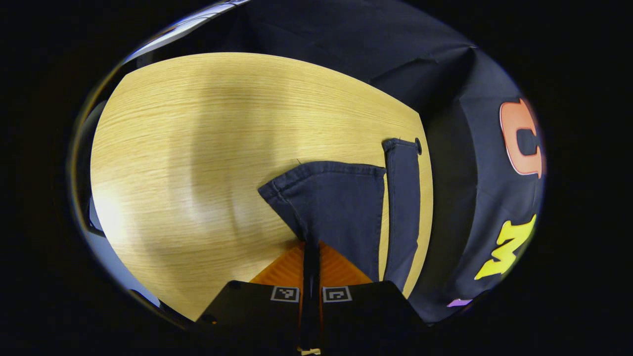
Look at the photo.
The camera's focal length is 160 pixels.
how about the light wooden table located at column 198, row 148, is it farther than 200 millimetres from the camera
No.

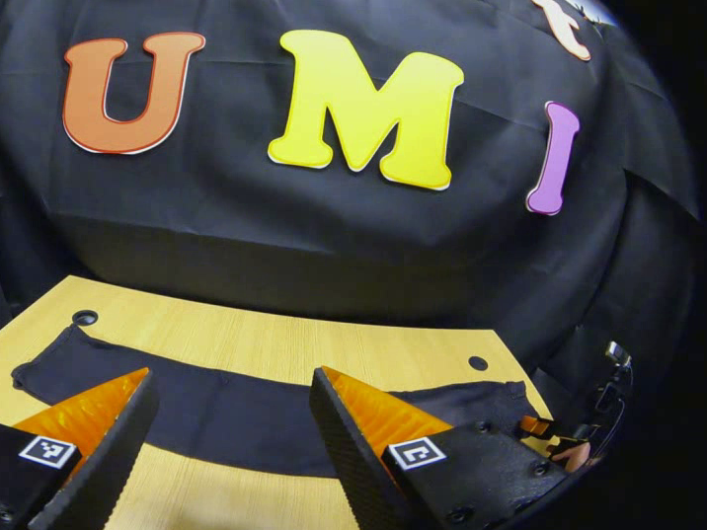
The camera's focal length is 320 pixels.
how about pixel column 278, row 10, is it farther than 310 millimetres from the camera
Yes.

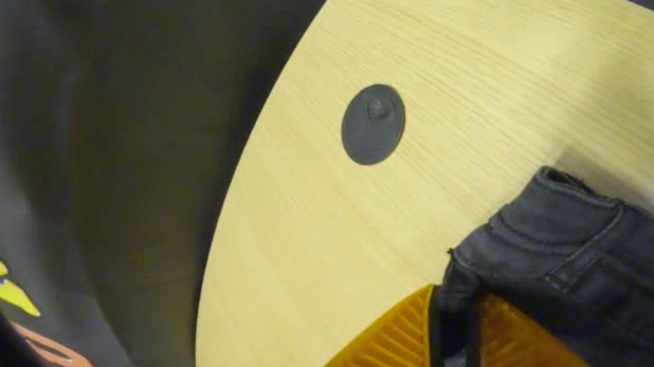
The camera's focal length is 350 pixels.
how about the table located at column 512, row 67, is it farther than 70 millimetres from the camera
Yes.

